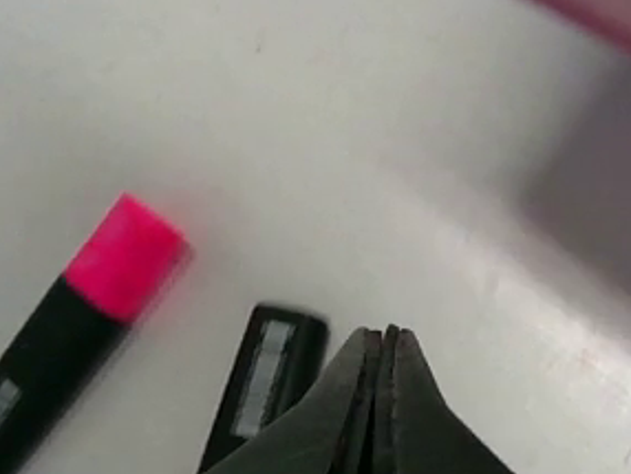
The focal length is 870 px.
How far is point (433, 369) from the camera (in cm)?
24.6
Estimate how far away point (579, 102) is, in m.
0.260
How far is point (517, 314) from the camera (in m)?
0.245
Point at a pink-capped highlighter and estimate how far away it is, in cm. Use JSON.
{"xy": [133, 252], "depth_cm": 26.6}
